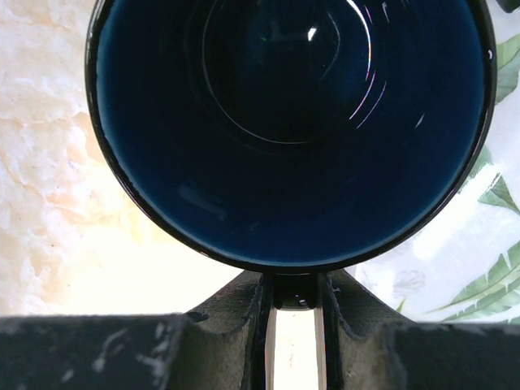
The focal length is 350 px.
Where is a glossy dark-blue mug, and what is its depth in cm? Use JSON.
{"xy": [291, 114], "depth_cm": 15.7}
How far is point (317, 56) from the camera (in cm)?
14.8
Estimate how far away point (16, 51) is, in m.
0.18
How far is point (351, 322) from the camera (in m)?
0.07
